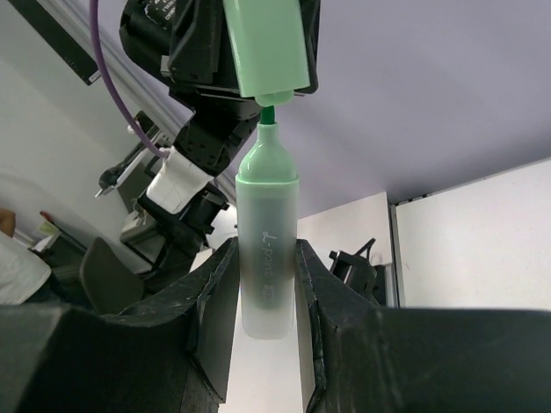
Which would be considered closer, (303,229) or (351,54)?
(351,54)

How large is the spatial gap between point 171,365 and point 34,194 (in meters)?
2.799

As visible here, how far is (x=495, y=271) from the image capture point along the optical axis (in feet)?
1.699

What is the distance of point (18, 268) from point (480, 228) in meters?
2.116

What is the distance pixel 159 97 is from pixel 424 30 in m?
0.482

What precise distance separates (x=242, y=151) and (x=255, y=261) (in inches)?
25.14

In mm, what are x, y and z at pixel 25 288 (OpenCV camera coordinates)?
(-1328, 436, 1835)

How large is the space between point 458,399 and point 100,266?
6.198ft

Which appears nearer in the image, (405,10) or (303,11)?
(303,11)

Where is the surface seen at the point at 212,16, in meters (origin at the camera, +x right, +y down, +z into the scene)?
(-0.027, -0.082, 0.147)

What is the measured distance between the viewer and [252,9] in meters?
0.106

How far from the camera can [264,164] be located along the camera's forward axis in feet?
0.411

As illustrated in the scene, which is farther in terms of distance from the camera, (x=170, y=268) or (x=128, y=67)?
(x=170, y=268)

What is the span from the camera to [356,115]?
64.2 centimetres

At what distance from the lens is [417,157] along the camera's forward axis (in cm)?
68.3

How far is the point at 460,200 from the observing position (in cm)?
64.2

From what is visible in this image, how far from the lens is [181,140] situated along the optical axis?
1.123ft

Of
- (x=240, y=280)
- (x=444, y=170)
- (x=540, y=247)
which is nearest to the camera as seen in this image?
(x=240, y=280)

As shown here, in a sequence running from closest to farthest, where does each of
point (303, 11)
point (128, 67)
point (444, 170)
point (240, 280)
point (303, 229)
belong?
point (303, 11), point (240, 280), point (128, 67), point (444, 170), point (303, 229)

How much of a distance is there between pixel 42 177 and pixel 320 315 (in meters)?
2.712

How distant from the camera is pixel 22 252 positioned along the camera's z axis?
6.124ft

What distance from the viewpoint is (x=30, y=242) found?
2.548 meters

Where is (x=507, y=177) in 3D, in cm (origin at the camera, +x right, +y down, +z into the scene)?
(42.4, -5.4, 61.6)
